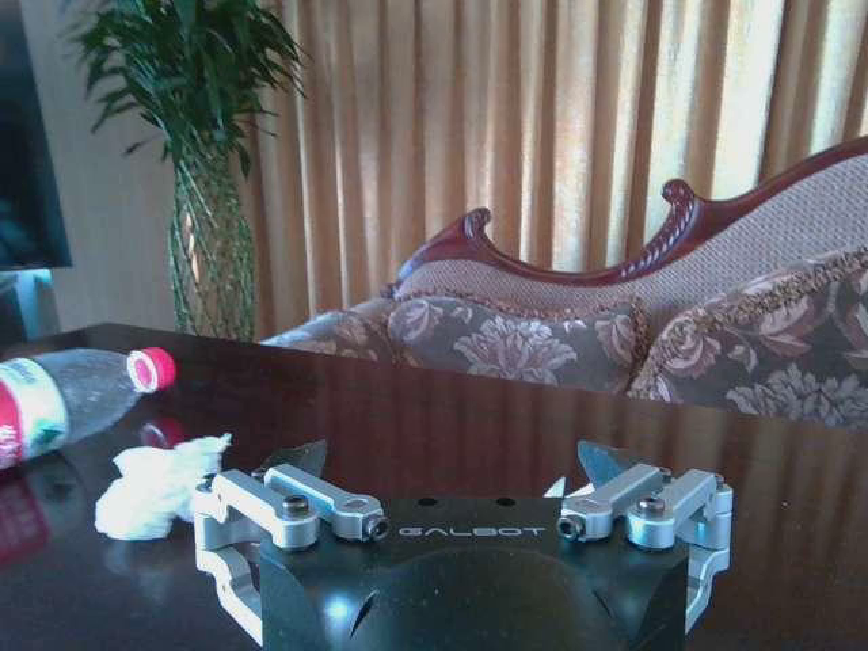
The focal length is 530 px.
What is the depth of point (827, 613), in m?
0.206
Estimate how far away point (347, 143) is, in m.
2.387
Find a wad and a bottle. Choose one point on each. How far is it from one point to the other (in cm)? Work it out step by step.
Wad: at (153, 486), depth ≈ 25.8 cm
Bottle: at (61, 396), depth ≈ 33.3 cm
Difference in the image plane ≈ 10.3 cm
Depth difference = 33.3 - 25.8 = 7.5 cm
Distance = √(difference in the image plane² + depth difference²) = √(10.3² + 7.5²) = 12.7 cm
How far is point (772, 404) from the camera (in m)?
1.109
